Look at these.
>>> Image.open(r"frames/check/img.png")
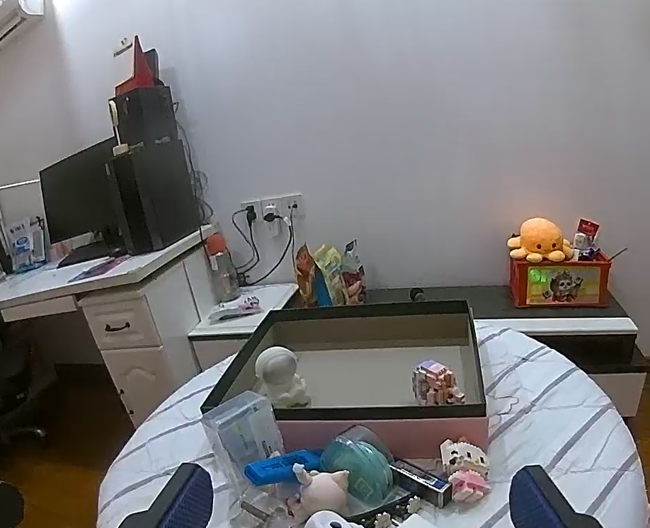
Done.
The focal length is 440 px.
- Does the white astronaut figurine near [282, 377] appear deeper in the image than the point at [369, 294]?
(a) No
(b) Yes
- (a) No
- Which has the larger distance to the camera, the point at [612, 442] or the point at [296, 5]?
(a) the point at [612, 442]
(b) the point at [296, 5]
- (b) the point at [296, 5]
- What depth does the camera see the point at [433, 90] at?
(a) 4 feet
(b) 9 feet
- (a) 4 feet
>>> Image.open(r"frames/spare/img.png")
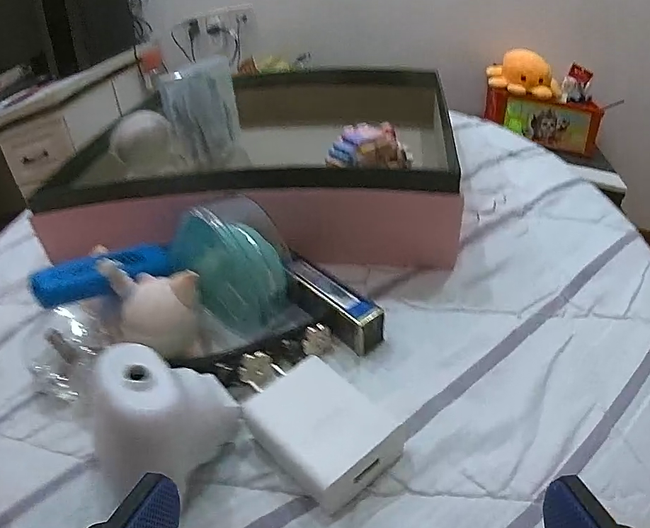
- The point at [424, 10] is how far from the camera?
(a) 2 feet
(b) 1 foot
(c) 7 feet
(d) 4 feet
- (d) 4 feet
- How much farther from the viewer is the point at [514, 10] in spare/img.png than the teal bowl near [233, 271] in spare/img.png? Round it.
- 3 feet
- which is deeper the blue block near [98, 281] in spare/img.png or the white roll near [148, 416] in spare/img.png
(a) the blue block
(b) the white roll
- (a) the blue block
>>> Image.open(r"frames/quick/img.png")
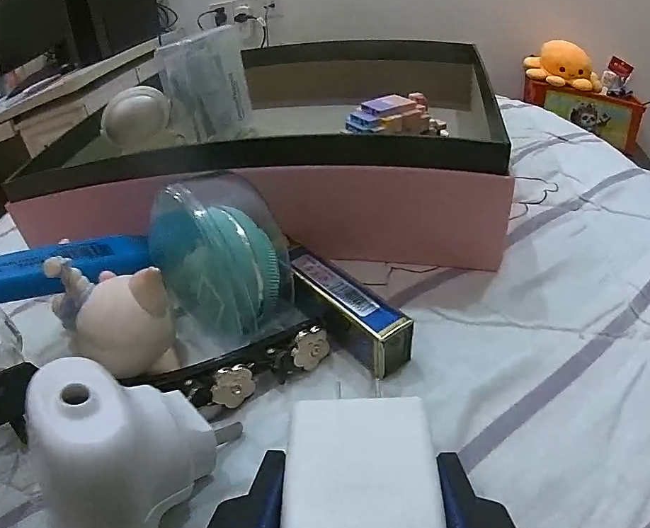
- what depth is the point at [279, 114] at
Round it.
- 1 foot
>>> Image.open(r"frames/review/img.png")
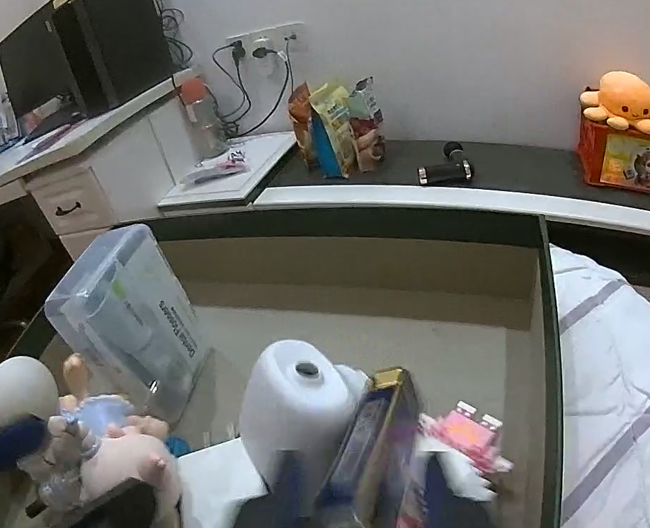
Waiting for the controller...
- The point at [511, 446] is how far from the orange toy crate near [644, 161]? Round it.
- 3 feet
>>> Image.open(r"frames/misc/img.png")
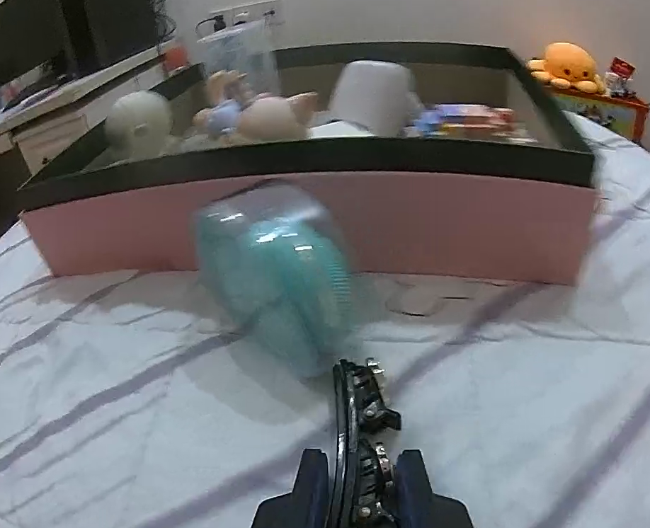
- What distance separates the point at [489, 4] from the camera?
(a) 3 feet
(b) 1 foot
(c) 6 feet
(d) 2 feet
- (a) 3 feet
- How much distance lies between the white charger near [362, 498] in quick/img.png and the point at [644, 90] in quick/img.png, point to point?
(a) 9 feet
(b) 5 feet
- (b) 5 feet
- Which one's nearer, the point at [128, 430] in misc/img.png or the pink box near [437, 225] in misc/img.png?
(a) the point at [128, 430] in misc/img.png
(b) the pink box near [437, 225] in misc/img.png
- (a) the point at [128, 430] in misc/img.png
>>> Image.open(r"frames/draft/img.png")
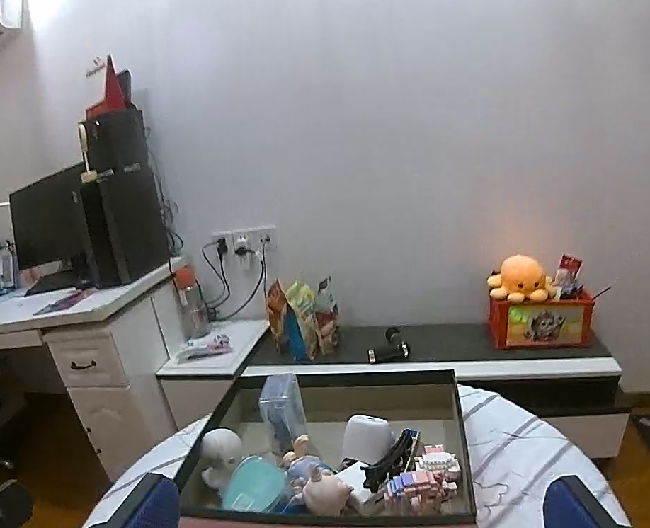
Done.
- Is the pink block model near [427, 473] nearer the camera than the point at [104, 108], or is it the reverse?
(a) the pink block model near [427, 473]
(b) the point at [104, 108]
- (a) the pink block model near [427, 473]
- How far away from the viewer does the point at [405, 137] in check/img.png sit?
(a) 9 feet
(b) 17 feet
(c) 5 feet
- (c) 5 feet
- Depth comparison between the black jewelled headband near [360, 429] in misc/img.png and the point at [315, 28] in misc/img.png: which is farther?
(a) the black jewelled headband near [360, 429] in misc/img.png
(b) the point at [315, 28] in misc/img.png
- (b) the point at [315, 28] in misc/img.png
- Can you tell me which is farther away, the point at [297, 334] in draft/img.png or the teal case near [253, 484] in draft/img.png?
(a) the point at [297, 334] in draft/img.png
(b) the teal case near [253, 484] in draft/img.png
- (a) the point at [297, 334] in draft/img.png
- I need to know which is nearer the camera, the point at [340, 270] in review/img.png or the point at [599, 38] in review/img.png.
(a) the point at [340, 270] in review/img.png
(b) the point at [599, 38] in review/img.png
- (a) the point at [340, 270] in review/img.png
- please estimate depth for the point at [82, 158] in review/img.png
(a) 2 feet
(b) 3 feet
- (b) 3 feet
